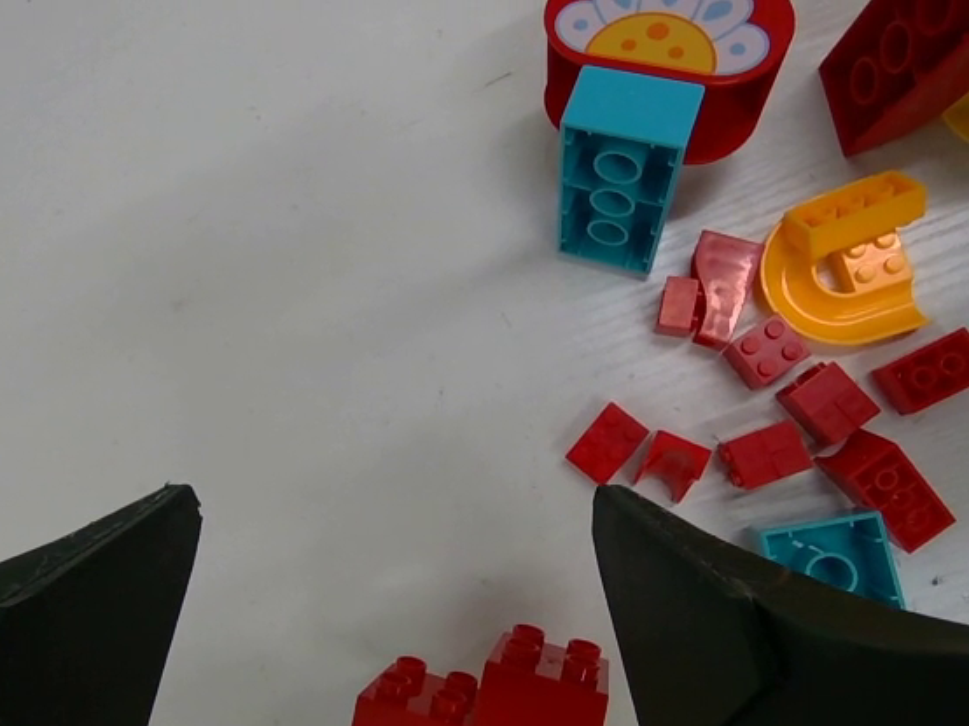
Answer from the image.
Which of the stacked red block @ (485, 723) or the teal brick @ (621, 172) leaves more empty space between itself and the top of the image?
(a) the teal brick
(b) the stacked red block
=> b
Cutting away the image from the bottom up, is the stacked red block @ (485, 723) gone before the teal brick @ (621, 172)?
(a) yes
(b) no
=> a
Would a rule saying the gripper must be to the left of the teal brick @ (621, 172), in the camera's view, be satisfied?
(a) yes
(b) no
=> a
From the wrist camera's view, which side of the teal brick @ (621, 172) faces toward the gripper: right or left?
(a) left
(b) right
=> a
